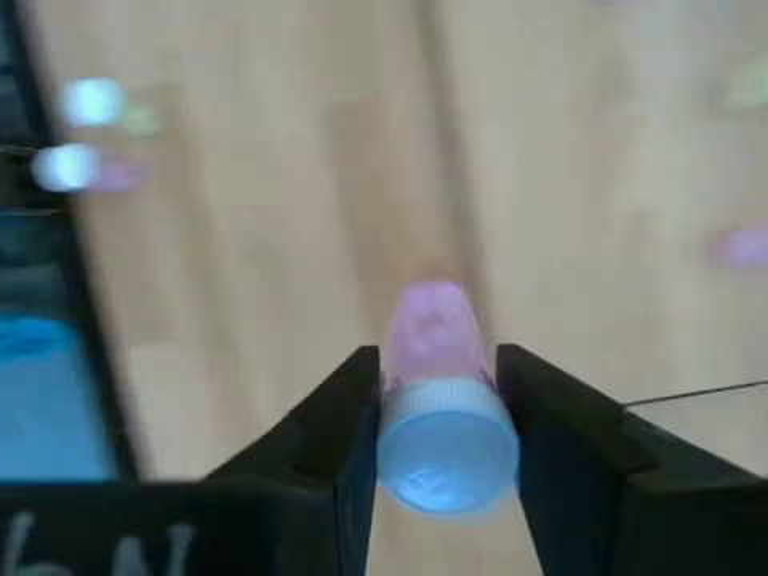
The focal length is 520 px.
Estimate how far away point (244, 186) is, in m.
0.365
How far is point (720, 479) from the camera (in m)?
0.059
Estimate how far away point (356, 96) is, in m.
0.353
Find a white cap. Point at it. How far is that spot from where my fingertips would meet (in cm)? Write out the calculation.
Where the fingertips would meet: pixel (434, 373), depth ~ 10.9 cm
White cap: pixel (450, 440), depth ~ 8.4 cm
Forward = object depth - fingertip depth = 8.4 - 10.9 = -2.5 cm
Right of the fingertips ~ 0.0 cm
Down from the fingertips ~ 0.7 cm
Straight-line distance = sqrt(forward**2 + right**2 + down**2) = sqrt((-2.5)**2 + 0.0**2 + 0.7**2) = 2.6 cm
